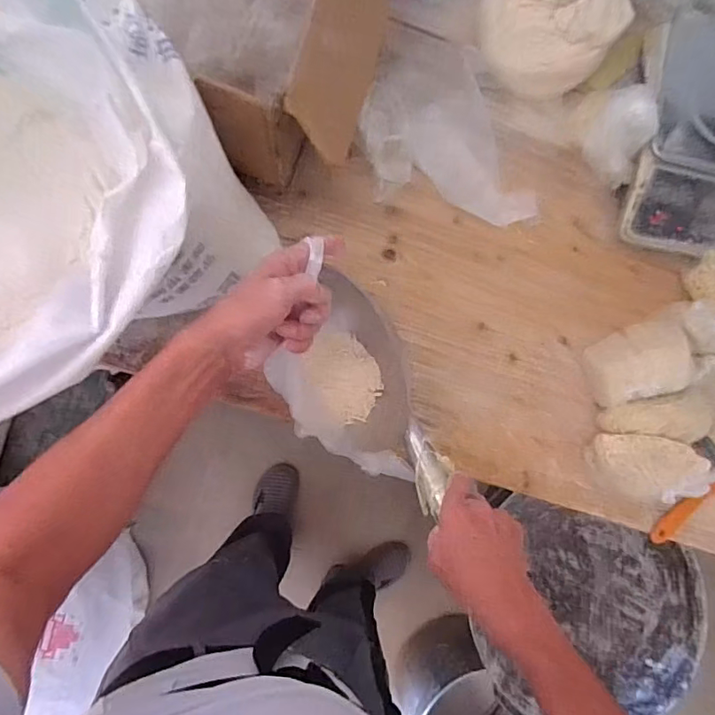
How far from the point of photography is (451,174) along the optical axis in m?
0.80

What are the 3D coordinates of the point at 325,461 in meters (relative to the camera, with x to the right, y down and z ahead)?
(-0.091, 0.310, 1.482)

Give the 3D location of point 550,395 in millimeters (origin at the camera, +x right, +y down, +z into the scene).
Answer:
(303, 62, 781)

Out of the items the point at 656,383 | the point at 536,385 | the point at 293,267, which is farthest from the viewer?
the point at 536,385

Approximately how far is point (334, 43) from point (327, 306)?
35.3 cm

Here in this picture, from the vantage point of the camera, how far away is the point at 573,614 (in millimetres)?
1100

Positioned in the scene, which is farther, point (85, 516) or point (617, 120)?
point (617, 120)

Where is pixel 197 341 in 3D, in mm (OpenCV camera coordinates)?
(-135, -11, 447)

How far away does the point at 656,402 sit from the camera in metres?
0.72

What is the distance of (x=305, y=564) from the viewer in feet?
4.60

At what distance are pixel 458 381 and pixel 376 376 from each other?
7.23 inches

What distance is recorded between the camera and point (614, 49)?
841 mm

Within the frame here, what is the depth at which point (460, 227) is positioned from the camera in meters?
0.82

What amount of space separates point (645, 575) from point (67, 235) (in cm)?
123.0

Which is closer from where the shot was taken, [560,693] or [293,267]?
[560,693]

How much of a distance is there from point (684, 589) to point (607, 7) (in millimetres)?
1076

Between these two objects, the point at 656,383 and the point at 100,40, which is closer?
the point at 100,40

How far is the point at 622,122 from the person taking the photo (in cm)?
74.5

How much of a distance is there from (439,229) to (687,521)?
0.60 metres

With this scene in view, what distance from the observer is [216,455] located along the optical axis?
1463 mm

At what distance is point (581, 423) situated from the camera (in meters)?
0.77

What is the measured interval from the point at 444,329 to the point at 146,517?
1.03 m

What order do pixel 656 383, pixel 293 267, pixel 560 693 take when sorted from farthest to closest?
pixel 656 383
pixel 293 267
pixel 560 693
